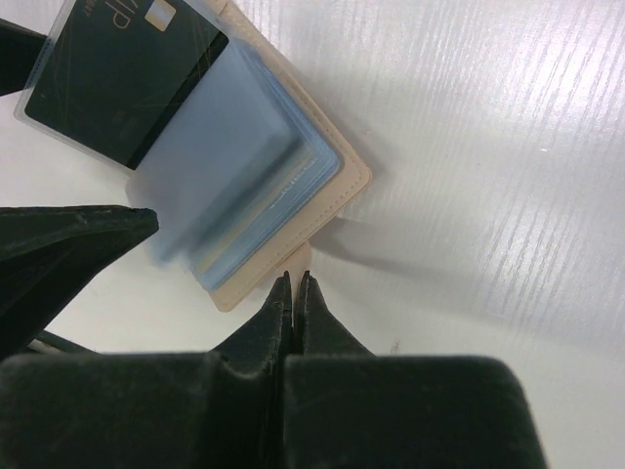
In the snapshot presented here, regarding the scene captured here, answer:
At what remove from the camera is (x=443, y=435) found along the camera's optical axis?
0.030m

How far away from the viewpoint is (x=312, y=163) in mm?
156

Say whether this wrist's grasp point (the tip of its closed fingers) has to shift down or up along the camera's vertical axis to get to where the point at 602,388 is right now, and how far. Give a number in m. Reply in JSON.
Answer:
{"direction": "down", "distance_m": 0.047}

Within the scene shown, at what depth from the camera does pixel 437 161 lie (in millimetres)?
160

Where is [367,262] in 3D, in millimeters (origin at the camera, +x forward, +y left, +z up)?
(183, -25, -12)

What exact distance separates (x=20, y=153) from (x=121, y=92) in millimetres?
117

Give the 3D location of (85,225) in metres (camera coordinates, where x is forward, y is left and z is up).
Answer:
(0.119, 0.072, 0.004)

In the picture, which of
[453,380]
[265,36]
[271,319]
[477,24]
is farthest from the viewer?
[265,36]

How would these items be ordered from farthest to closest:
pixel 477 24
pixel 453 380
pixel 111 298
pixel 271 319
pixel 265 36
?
pixel 111 298 → pixel 265 36 → pixel 477 24 → pixel 271 319 → pixel 453 380

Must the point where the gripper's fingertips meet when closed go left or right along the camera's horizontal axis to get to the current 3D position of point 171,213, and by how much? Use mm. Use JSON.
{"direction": "left", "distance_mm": 61}

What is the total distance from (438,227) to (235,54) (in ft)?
0.374

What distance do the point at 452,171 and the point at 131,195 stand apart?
0.519 feet

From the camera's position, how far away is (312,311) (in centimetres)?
10.7

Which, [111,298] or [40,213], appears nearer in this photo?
[40,213]

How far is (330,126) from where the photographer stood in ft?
0.528

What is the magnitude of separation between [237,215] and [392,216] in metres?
0.069

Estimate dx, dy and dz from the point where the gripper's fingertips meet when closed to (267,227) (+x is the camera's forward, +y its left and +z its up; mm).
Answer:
(19, 15, 24)

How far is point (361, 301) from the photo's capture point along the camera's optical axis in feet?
0.625

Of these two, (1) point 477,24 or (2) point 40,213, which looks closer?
(2) point 40,213

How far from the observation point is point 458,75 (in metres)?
0.148

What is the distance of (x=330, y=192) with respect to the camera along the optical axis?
161 mm

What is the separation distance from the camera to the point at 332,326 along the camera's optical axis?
9.5 centimetres

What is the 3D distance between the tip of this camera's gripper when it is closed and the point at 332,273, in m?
0.044

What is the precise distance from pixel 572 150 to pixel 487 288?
0.212 feet

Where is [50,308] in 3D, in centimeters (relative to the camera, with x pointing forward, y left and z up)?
(13.1, 9.1, -2.5)

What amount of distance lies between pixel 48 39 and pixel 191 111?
0.202 feet
